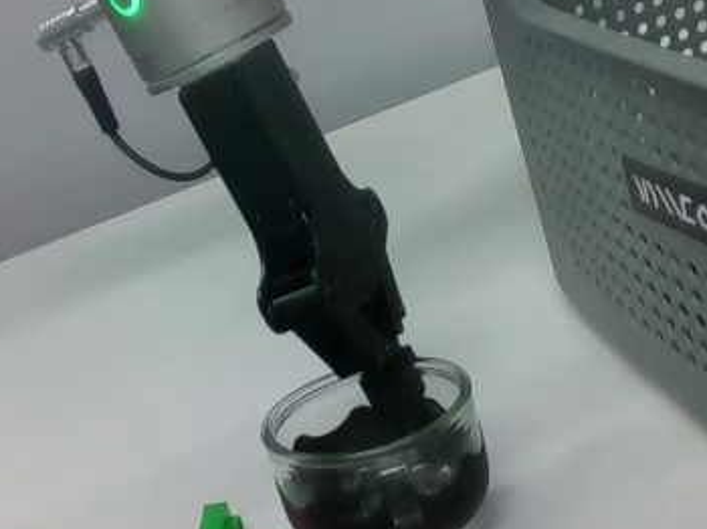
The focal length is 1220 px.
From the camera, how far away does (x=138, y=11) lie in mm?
382

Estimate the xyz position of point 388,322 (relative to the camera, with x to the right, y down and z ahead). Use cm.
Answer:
(1.2, 2.0, 42.7)

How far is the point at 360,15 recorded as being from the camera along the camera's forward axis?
0.90m

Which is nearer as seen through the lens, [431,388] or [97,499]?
[431,388]

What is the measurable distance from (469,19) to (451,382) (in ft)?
1.74

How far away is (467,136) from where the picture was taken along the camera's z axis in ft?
2.63

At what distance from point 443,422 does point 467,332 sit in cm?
17.3

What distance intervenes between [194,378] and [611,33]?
302 mm

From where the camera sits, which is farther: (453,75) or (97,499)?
(453,75)

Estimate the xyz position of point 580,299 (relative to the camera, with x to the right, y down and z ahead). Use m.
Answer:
(0.102, 0.016, 0.552)

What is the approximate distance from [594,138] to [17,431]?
34.0 cm

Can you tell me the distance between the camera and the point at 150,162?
90.5 cm

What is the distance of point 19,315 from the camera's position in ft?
2.46

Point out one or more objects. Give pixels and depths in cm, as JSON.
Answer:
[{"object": "cup", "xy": [384, 439], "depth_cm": 42.5}]

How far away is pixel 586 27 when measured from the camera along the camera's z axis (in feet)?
1.39

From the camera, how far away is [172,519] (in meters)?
0.52

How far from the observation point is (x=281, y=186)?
15.82 inches

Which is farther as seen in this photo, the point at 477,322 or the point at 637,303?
the point at 477,322
